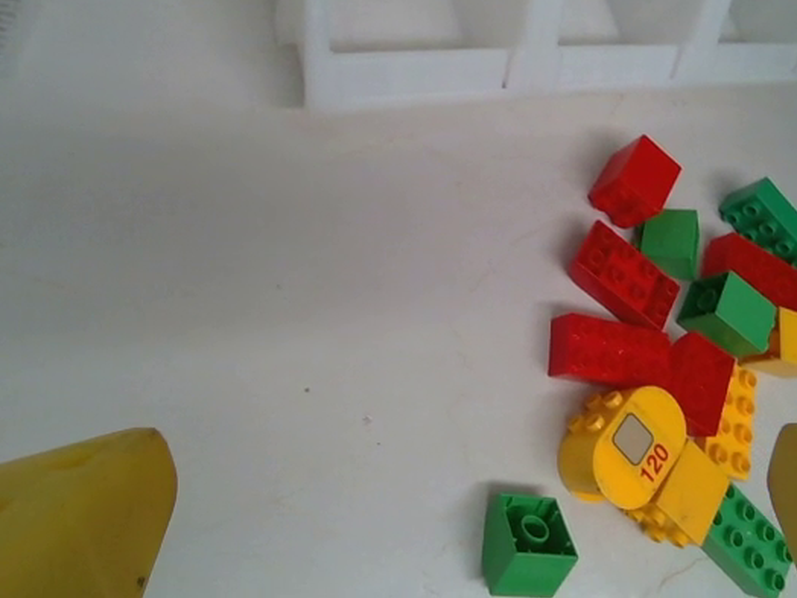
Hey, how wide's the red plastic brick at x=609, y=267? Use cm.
3.5

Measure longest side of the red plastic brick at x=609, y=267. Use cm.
6.2

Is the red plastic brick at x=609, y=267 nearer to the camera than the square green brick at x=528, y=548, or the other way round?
square green brick

